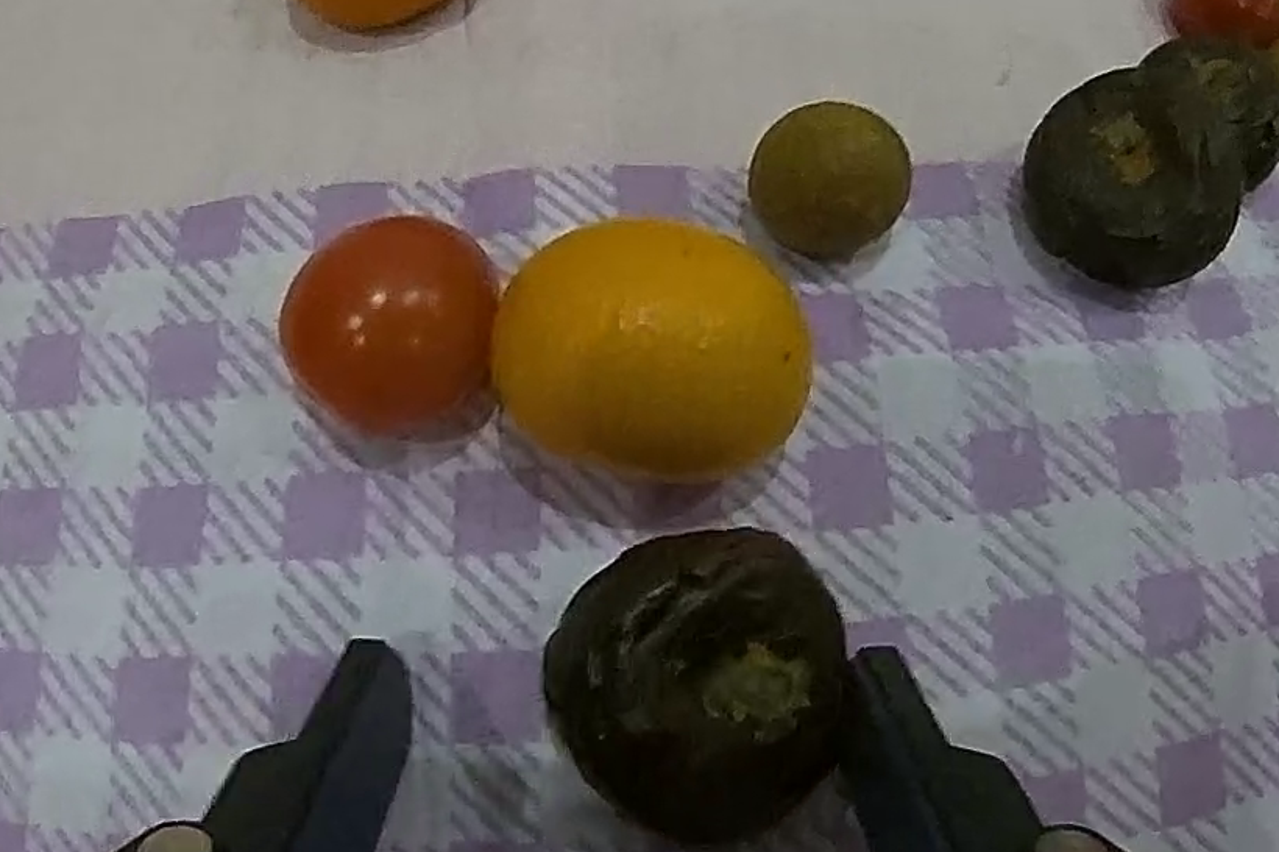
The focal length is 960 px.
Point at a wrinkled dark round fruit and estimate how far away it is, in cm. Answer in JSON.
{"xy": [696, 662], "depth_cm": 9.4}
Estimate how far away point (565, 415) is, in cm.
10.9
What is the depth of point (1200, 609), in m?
0.126
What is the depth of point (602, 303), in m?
0.107
